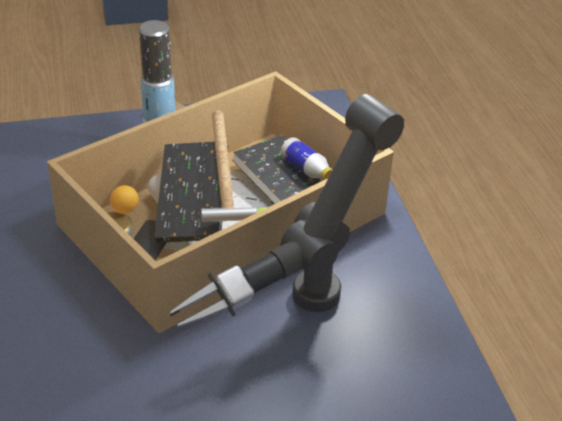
the can at (154,51) how wide
[metres] 0.06
How long is the can at (154,51) in actual size? [metres] 0.13
What's the length of the vector from the bottle at (306,159) to the can at (154,51)? [metres] 0.40
What distance separates the bottle from the camera? [metres] 2.04
